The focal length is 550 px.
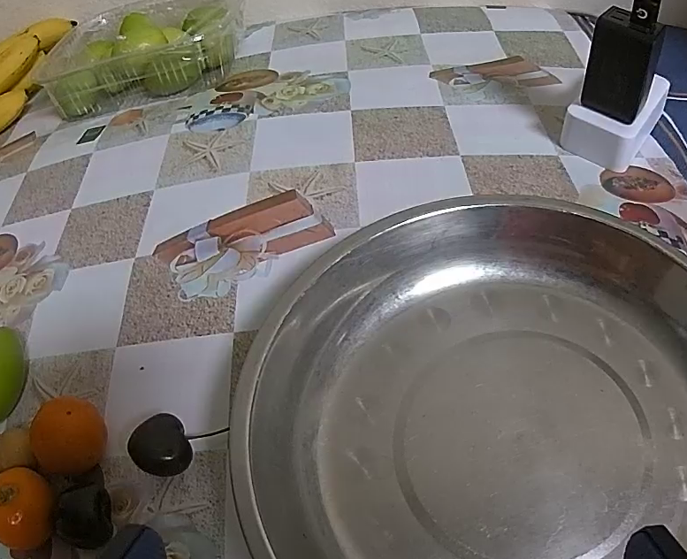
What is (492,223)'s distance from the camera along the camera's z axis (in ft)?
0.863

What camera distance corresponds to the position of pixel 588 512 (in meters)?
0.190

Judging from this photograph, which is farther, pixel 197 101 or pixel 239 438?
pixel 197 101

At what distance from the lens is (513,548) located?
0.185 meters

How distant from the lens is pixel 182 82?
42.7 cm

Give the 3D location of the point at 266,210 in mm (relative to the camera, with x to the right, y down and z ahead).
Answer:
(-46, -42, 322)

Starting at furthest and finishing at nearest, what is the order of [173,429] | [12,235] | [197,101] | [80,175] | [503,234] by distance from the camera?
1. [197,101]
2. [80,175]
3. [12,235]
4. [503,234]
5. [173,429]

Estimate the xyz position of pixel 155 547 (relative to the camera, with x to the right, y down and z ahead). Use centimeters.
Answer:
(-4.0, 5.3, 9.7)

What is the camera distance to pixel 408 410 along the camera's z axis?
229mm

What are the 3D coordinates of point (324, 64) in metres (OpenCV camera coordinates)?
(-0.019, -0.184, 0.437)

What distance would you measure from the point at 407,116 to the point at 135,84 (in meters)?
0.241

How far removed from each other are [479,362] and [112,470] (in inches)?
7.04

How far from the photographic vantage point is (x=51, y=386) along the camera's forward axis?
0.855ft

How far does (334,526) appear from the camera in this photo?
197mm

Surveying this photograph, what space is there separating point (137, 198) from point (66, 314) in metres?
0.096

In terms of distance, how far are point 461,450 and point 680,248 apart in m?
0.185

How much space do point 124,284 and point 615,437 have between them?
27.1cm

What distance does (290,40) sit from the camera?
0.477m

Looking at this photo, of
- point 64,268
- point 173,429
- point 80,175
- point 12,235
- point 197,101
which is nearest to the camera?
point 173,429

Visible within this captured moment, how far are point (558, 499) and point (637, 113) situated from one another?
246 mm

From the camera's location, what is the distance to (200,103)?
41.6cm

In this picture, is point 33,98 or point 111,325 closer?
point 111,325

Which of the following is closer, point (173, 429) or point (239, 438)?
point (239, 438)
